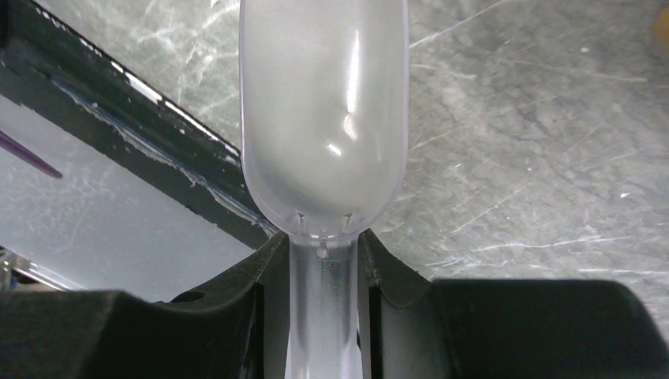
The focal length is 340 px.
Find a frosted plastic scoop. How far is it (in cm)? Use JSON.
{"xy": [323, 49], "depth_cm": 11.5}
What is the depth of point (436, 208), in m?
0.327
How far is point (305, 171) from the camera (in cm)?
11.8
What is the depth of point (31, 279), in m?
0.648
